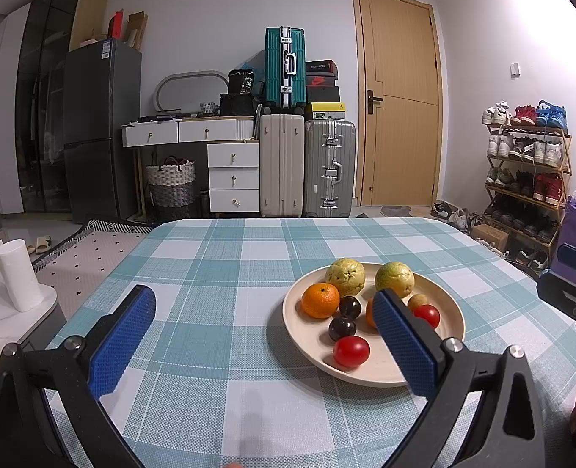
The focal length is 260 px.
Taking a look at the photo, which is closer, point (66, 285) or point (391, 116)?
point (66, 285)

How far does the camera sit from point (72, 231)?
1682mm

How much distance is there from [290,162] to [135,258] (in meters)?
1.531

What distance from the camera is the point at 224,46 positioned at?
5.794 feet

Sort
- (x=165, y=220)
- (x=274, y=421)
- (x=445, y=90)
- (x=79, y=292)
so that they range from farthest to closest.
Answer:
1. (x=445, y=90)
2. (x=165, y=220)
3. (x=79, y=292)
4. (x=274, y=421)

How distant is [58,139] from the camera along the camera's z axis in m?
1.771

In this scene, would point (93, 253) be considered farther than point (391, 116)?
No

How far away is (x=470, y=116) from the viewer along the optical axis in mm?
1961

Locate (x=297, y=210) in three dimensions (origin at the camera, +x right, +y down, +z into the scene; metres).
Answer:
(0.073, -0.179, 1.951)

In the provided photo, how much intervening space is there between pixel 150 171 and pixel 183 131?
42.0cm

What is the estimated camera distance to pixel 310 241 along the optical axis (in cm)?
51.7

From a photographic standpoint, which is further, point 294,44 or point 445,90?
point 445,90

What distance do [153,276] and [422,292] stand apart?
15.39 inches

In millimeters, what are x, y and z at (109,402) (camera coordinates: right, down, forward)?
(-152, 157, 154)

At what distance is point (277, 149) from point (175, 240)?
141.6 cm

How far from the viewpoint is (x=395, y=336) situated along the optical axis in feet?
0.300

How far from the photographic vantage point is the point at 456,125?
7.262 feet

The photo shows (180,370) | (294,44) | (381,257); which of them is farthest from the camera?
(294,44)

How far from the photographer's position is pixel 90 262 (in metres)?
1.295

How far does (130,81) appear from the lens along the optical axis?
162.9cm

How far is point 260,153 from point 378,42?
5.733 ft

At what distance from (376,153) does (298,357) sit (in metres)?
2.541

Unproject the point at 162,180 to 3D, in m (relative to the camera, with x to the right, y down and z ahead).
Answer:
(-0.949, -0.398, 1.786)
